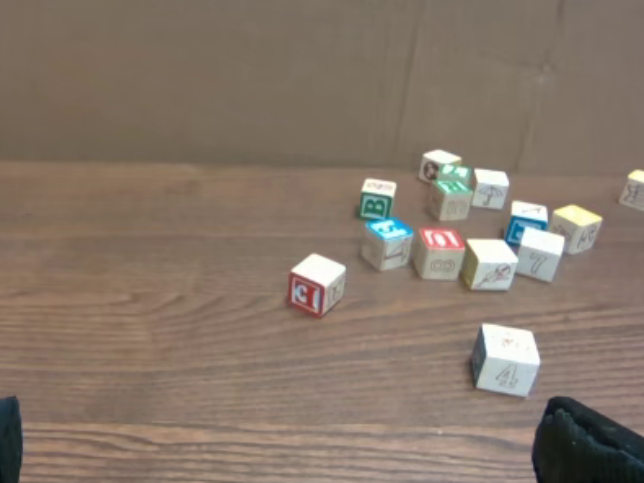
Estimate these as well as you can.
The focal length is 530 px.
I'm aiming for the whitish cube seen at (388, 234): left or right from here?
Right.
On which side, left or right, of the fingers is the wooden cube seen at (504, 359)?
Right.
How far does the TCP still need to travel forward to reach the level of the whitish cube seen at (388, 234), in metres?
0.321 metres.
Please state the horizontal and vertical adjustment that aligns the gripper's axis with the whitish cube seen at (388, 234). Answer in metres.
0.107 metres right and 0.116 metres down.
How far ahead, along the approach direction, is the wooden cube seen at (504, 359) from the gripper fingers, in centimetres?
17.9 centimetres.
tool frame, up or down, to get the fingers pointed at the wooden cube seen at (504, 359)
Down.
